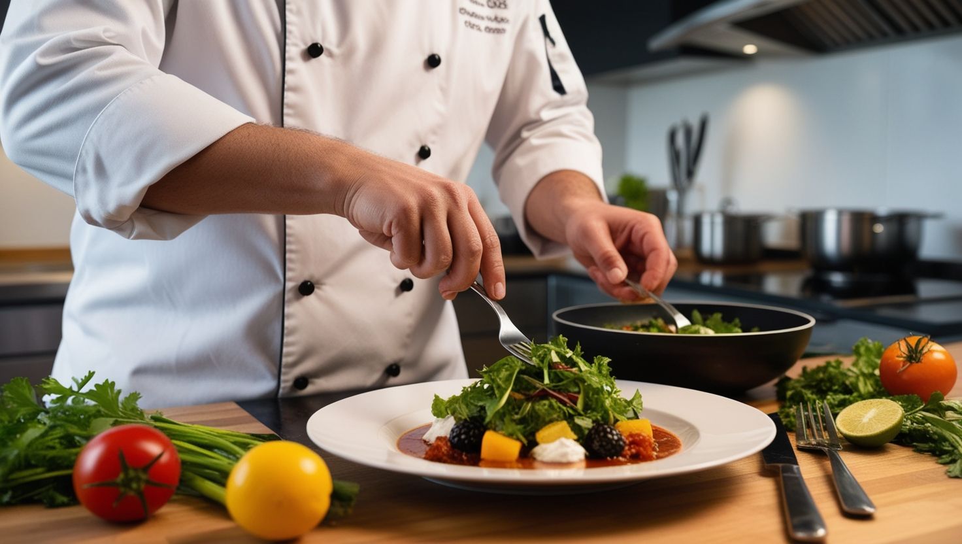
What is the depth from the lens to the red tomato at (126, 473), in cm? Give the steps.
Edge pixels: (73, 471), (180, 471)
Physical size parallel to the image plane ≈ 7.8 cm
Size in the image = 180 - 73 = 107 px
Focal length ≈ 870 px
Distance = focal length × physical size / size in the image = 870 × 7.8 / 107 = 63.4 cm
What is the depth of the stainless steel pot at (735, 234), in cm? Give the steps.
Edge pixels: (693, 237), (763, 237)
Physical size parallel to the image plane ≈ 23.4 cm
Size in the image = 763 - 693 = 70 px
Distance = focal length × physical size / size in the image = 870 × 23.4 / 70 = 290.8 cm
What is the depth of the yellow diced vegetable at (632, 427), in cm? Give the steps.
Edge pixels: (615, 427), (652, 428)
Physical size parallel to the image plane ≈ 3.4 cm
Size in the image = √((652 - 615)² + (428 - 427)²) = 37 px
Distance = focal length × physical size / size in the image = 870 × 3.4 / 37 = 79.9 cm
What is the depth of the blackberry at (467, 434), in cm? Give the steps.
Edge pixels: (448, 436), (483, 436)
Physical size parallel to the image plane ≈ 3.1 cm
Size in the image = 483 - 448 = 35 px
Distance = focal length × physical size / size in the image = 870 × 3.1 / 35 = 77.1 cm
